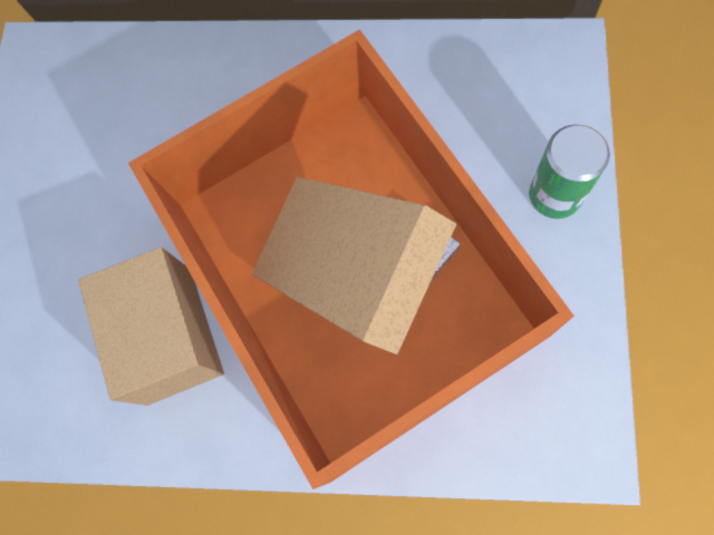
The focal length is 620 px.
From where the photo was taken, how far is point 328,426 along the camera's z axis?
2.333ft

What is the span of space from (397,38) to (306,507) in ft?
3.295

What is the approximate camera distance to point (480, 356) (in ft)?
2.348

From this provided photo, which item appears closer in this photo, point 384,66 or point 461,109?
point 384,66

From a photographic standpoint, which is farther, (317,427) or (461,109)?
(461,109)

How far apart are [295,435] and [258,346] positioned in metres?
0.145

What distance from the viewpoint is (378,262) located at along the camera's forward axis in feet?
1.816

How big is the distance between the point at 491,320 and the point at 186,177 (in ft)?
1.317

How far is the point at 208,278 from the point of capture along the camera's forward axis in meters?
0.666

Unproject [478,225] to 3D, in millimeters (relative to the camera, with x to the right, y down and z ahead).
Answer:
(135, -46, 688)

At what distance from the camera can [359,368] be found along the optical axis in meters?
0.726

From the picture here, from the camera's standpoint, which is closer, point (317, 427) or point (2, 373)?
point (317, 427)

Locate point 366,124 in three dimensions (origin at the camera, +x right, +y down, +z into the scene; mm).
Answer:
(13, -186, 812)

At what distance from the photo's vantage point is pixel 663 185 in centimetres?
149.5

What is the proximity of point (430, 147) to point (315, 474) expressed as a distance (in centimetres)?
36.1

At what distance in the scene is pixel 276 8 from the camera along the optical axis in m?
0.935

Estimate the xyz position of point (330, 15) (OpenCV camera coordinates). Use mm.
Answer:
(-39, -380, 942)

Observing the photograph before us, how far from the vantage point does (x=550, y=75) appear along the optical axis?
0.810 metres

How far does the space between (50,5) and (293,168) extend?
0.489 m

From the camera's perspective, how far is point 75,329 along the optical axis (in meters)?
0.777

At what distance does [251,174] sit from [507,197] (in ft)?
1.068
